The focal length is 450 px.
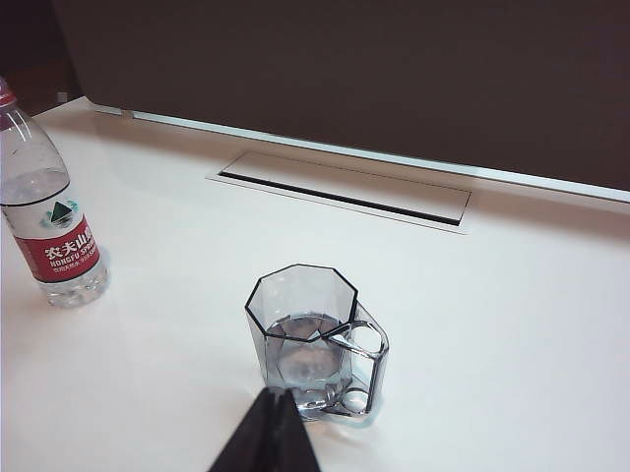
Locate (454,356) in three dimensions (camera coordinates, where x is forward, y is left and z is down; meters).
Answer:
(0.406, -0.121, 0.110)

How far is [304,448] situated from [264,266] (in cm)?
43.9

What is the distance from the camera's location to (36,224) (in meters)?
0.41

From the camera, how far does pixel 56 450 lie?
34.1 cm

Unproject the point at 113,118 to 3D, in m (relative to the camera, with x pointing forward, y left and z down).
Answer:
(0.907, 0.417, -0.234)

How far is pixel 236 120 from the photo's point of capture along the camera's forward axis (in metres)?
0.79

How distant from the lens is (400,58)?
60.5 cm

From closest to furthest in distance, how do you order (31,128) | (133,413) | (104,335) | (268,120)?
(133,413) → (31,128) → (104,335) → (268,120)

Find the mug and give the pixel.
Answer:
[310, 333]

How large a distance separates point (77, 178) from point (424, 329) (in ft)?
1.90

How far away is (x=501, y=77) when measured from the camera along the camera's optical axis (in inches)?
22.37

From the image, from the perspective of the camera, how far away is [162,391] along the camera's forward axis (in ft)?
1.25

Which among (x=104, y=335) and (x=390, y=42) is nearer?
(x=104, y=335)

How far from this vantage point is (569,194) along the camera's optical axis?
62.9 cm

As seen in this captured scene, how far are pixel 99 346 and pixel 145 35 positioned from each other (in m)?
0.56

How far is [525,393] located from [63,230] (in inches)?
17.10

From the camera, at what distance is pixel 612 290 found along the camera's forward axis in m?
0.47
